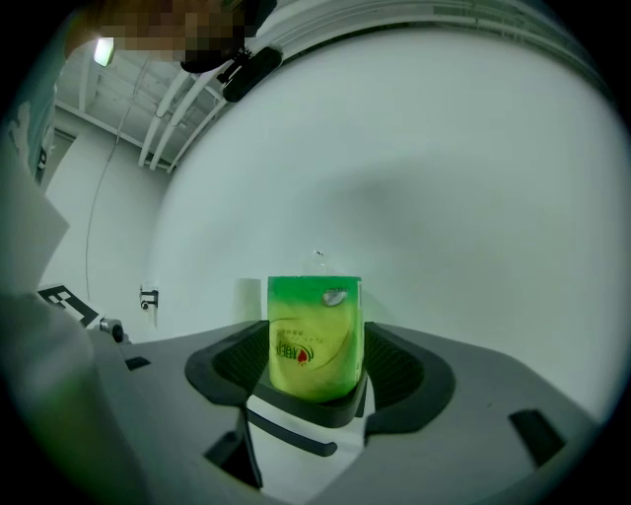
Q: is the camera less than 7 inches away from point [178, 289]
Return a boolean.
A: false
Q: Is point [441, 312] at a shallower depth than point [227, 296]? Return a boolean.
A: true
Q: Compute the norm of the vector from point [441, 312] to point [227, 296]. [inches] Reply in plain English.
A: As the crow flies, point [441, 312] to point [227, 296] is 13.7 inches.
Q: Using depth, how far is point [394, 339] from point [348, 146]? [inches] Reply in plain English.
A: From point [394, 339] to point [348, 146] it is 10.1 inches.
